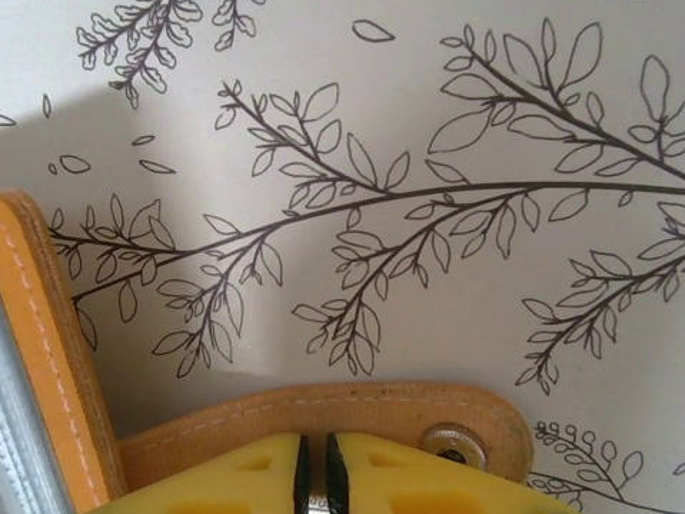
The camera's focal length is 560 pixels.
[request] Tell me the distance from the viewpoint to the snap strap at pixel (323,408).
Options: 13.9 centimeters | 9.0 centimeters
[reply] 9.0 centimeters
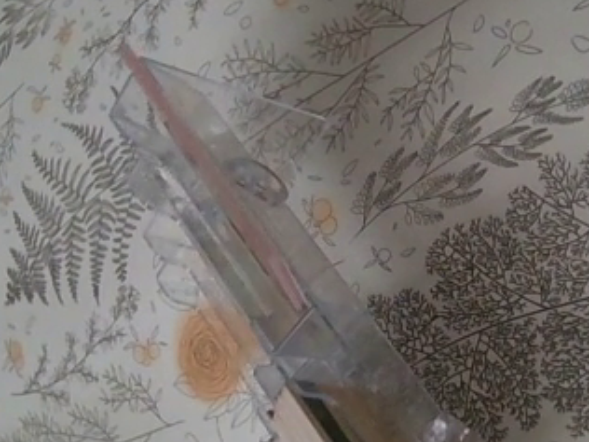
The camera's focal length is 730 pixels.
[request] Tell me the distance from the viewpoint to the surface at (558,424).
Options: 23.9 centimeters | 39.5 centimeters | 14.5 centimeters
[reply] 23.9 centimeters
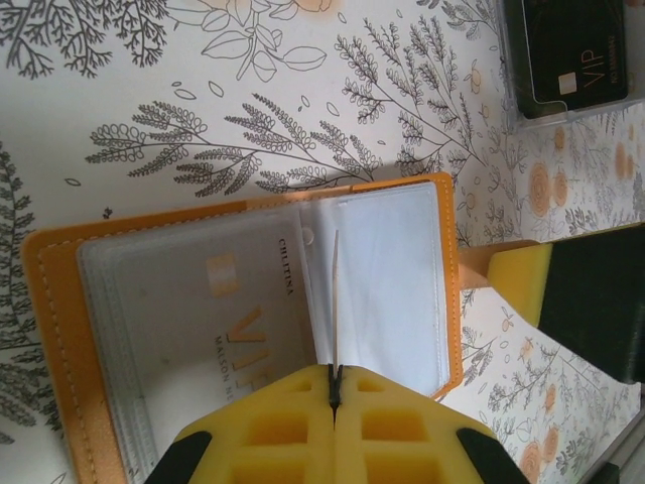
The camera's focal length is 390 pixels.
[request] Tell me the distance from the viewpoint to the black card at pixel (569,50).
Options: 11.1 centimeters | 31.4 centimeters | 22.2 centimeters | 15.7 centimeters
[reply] 22.2 centimeters
